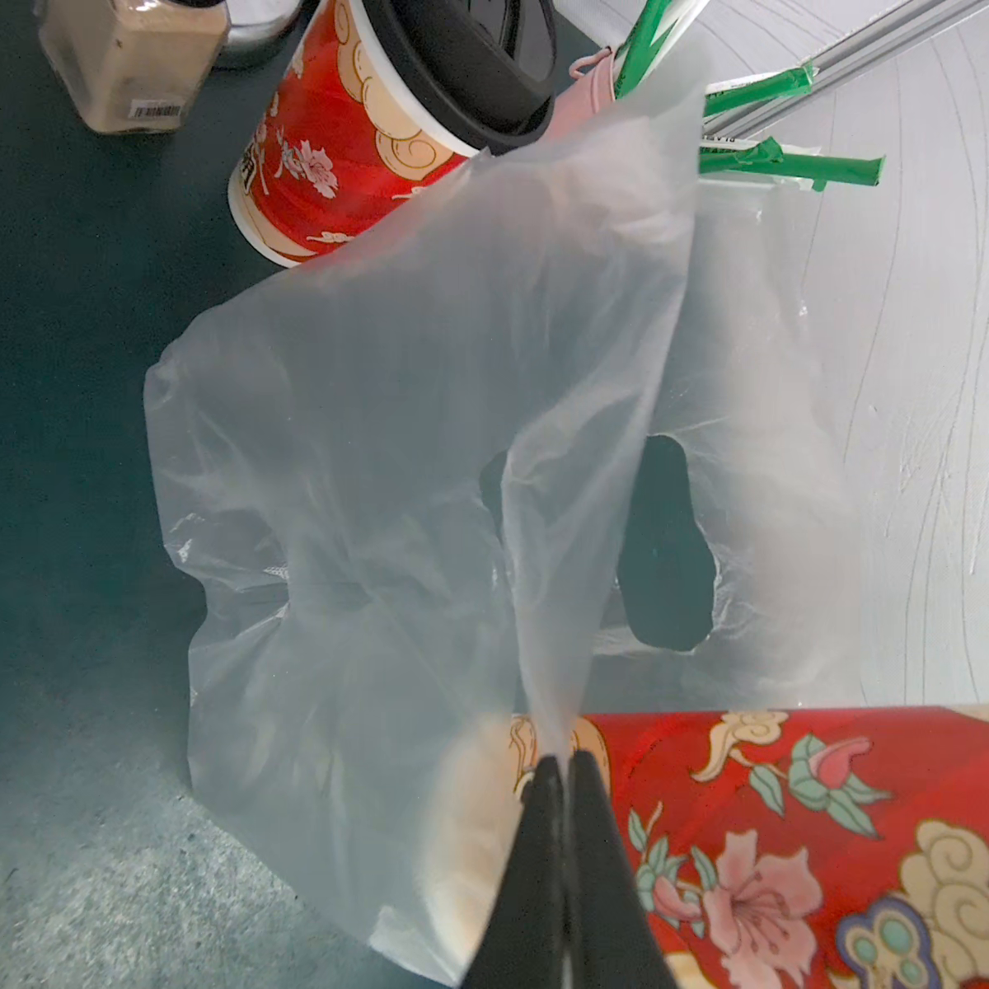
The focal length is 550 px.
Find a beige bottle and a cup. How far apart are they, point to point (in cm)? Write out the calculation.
Beige bottle: pixel (133, 53), depth ≈ 21.2 cm
Cup: pixel (414, 84), depth ≈ 18.4 cm
Gap across the image ≈ 11.9 cm
Depth gap = 21.2 − 18.4 = 2.8 cm
Straight-line distance = √(gap across the image² + depth gap²) = √(11.9² + 2.8²) = 12.2 cm
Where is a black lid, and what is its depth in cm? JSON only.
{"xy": [468, 53], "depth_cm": 18.0}
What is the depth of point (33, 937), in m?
0.209
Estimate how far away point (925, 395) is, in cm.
60.8
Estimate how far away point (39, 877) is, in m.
0.212
